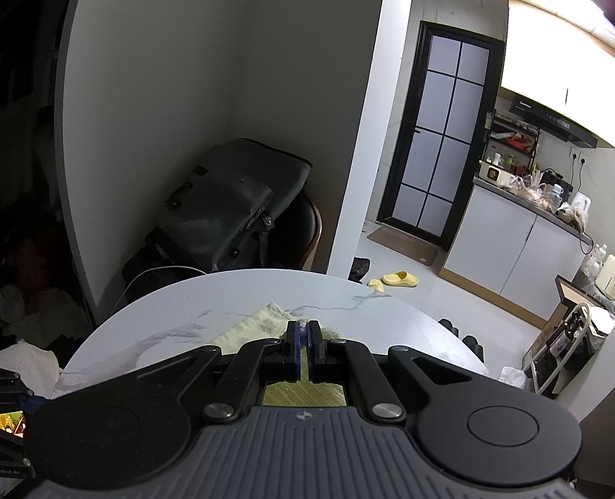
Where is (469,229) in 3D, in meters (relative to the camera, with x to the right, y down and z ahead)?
(1.107, -0.217, 1.681)

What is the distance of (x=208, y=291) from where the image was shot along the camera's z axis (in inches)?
16.12

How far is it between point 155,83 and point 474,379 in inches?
35.06

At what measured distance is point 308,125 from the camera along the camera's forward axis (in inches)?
30.47

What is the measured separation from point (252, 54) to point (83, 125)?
1.882 ft

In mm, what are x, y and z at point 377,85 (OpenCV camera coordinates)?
(210, -506, 687)

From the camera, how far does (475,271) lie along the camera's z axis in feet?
5.753

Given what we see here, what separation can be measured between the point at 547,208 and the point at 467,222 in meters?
0.599

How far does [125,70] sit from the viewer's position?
1.681 ft

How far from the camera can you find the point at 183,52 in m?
0.611

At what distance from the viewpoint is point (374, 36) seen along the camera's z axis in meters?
0.566

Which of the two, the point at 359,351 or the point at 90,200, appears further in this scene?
the point at 90,200

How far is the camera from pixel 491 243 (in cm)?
161.2

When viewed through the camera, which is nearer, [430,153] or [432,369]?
[432,369]

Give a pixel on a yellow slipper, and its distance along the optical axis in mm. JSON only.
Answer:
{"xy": [400, 278], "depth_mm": 1820}

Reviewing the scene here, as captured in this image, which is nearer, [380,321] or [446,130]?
[380,321]

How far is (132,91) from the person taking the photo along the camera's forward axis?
0.565m

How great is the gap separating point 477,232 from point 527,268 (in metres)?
0.456
